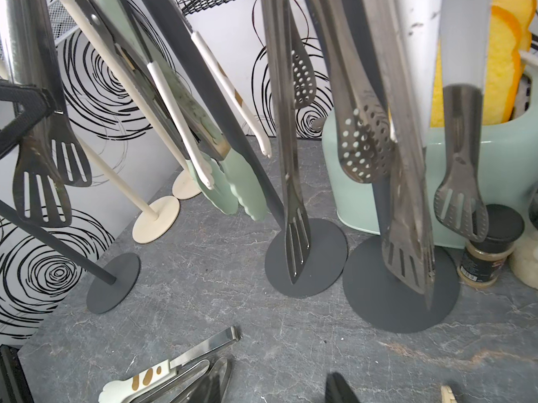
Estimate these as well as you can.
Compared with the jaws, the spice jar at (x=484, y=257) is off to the right.
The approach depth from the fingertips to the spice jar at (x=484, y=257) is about 17.5 cm.
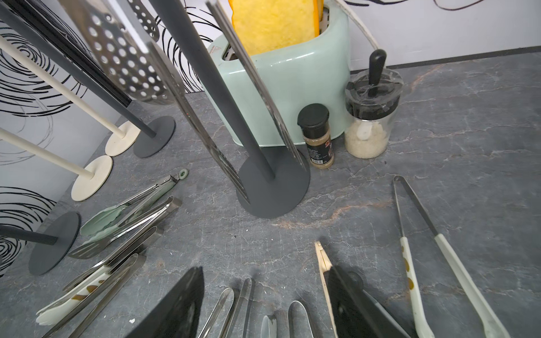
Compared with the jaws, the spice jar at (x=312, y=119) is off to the right.
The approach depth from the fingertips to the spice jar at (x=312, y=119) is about 18.3 cm.
